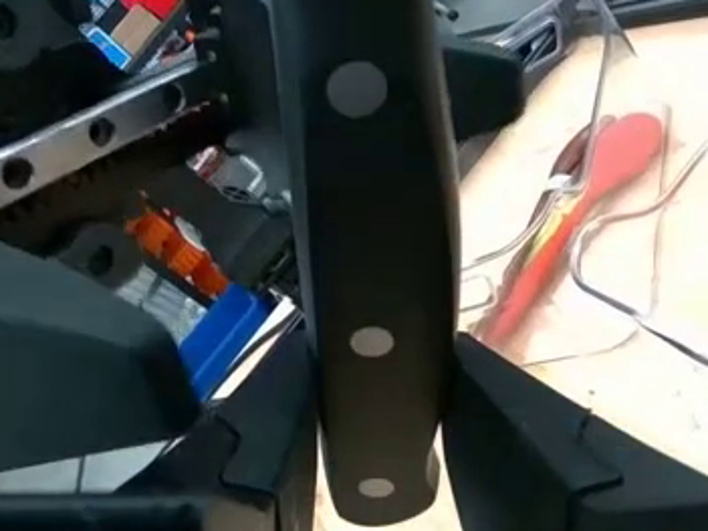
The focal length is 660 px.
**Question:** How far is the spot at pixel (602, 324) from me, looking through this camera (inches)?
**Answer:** The camera is 15.9in from the spot at pixel (602, 324).

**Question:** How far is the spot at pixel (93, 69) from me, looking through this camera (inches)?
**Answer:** Depth: 5.2in.

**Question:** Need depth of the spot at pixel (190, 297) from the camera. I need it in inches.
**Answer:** It's 106.9in away.

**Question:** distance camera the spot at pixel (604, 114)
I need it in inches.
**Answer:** Close to 19.8in.

